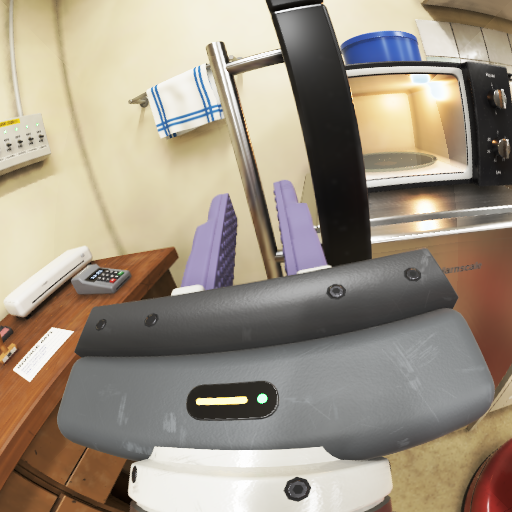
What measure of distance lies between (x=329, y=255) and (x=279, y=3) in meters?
0.142

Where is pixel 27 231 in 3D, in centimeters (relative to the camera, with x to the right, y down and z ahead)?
(-90.6, -9.7, 73.3)

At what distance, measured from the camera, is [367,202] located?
0.126 m

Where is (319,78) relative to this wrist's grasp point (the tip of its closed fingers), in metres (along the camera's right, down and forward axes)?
(0.031, -0.053, -0.049)

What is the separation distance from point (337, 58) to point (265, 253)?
0.128 metres

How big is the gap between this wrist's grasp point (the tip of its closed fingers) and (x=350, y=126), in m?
0.069

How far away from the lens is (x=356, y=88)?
1.653 ft

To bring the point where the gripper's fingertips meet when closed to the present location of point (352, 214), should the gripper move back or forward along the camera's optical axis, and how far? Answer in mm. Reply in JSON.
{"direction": "back", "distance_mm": 19}

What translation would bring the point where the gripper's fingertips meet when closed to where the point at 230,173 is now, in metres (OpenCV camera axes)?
(-0.096, -0.282, 0.792)

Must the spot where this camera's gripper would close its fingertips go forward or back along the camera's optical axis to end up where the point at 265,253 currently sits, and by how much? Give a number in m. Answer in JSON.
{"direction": "forward", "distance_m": 0.026}

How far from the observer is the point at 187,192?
40.04 inches

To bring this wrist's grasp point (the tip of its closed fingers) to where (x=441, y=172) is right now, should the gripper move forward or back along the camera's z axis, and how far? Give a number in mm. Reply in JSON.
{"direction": "forward", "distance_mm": 259}

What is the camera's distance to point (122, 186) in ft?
3.502

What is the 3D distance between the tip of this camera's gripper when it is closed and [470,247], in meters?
0.368

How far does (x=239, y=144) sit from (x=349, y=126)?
65 mm

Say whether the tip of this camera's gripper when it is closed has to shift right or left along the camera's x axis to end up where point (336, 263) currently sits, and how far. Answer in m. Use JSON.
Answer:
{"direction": "right", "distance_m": 0.048}

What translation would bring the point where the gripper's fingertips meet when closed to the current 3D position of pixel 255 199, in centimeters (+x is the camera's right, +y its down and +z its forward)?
(0.0, -0.3, 0.9)

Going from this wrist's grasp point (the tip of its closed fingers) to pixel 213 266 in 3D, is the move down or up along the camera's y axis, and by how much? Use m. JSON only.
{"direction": "down", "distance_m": 0.036}

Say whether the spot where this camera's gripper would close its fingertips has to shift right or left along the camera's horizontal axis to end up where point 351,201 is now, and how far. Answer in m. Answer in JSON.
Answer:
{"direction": "right", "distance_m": 0.051}

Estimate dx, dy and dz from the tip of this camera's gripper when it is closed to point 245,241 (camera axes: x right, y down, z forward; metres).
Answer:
(-0.043, -0.028, 0.921)
